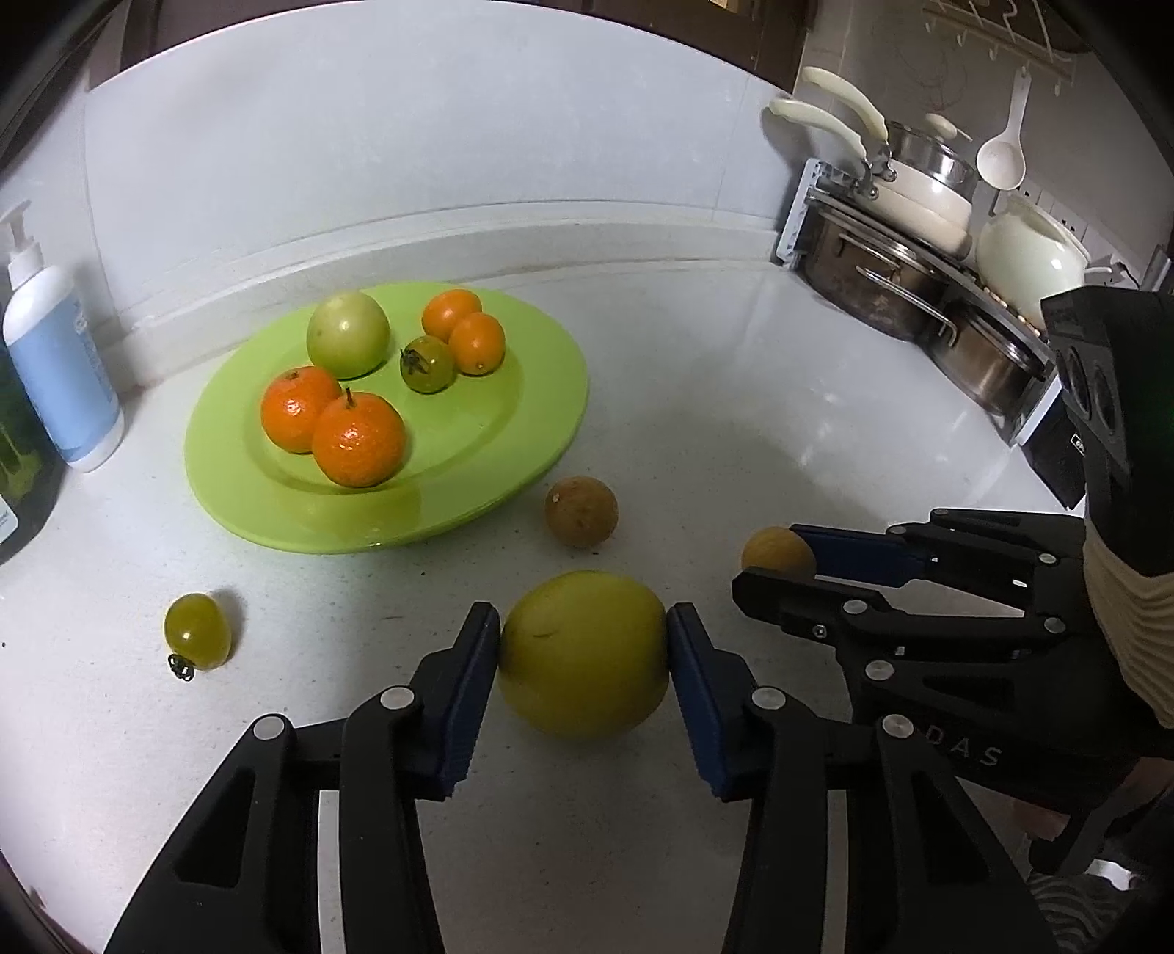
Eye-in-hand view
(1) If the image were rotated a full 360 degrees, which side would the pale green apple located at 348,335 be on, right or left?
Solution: left
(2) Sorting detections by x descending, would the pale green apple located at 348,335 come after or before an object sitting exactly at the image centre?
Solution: after
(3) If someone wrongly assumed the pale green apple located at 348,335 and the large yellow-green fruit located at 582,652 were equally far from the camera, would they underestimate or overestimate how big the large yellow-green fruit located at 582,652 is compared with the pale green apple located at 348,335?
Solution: overestimate
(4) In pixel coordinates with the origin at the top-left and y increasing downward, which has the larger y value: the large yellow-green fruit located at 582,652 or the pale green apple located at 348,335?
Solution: the large yellow-green fruit
